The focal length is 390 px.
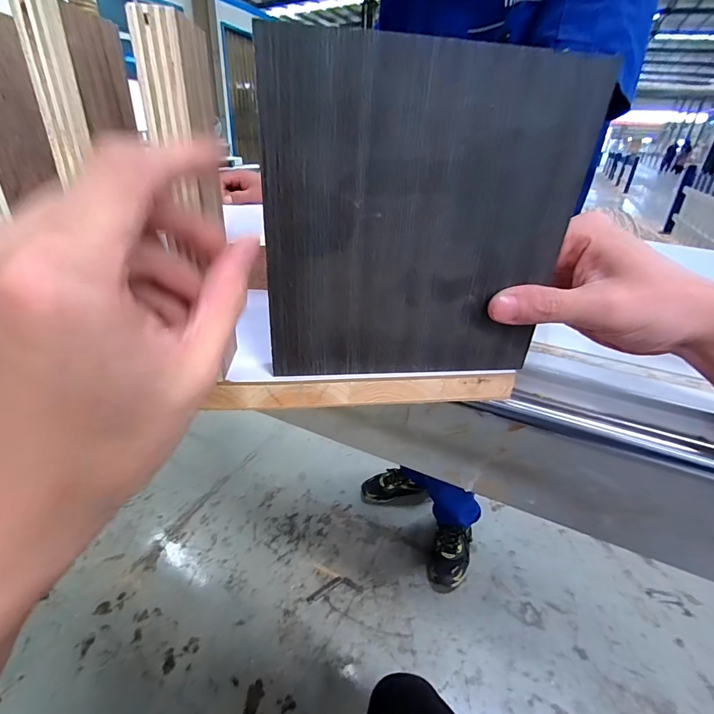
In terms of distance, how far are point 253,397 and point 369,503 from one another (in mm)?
1078

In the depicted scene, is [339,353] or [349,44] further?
[339,353]

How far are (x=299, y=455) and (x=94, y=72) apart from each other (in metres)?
1.252

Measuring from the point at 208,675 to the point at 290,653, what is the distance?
0.574ft

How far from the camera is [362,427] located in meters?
0.413

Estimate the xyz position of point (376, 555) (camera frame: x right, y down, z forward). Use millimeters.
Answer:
(54, 550, 1069)

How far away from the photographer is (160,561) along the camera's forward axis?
102.7 cm

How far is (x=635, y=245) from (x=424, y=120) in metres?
0.136

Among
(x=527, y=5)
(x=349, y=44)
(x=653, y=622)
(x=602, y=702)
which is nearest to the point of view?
(x=349, y=44)

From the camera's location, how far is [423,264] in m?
0.208

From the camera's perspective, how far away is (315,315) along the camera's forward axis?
0.215 metres

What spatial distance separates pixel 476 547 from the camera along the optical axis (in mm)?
1090

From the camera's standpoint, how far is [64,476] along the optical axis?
0.403ft

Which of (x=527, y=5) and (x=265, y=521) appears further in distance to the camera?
(x=265, y=521)

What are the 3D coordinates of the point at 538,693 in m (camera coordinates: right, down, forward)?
(0.380, 0.705, 0.808)

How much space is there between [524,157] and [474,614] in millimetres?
1070

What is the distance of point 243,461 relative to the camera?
1.314 m

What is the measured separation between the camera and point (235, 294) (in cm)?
15.5

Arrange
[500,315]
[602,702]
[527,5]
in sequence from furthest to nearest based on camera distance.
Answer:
[602,702] > [527,5] > [500,315]

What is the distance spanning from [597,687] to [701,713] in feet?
0.618

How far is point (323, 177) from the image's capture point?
180 mm

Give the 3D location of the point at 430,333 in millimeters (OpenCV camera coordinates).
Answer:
(44, -14, 231)

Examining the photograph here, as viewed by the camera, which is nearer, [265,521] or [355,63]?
[355,63]
